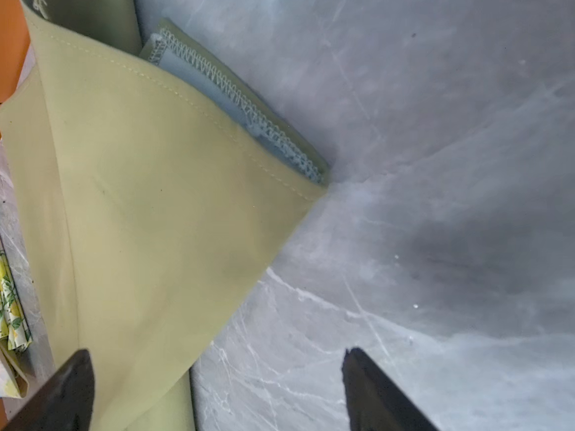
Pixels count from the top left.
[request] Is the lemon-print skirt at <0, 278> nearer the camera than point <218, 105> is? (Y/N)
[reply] N
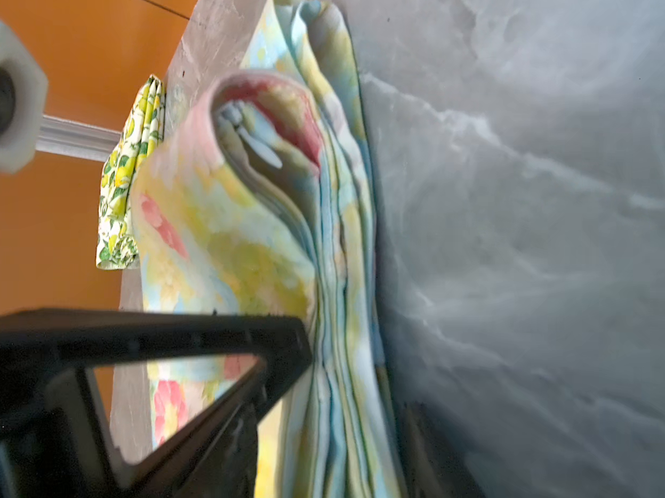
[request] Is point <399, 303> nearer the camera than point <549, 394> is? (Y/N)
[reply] N
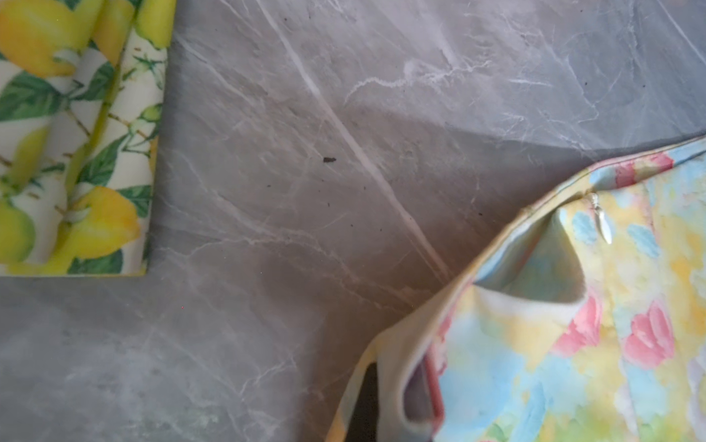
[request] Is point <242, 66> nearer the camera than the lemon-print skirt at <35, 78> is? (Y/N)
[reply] N
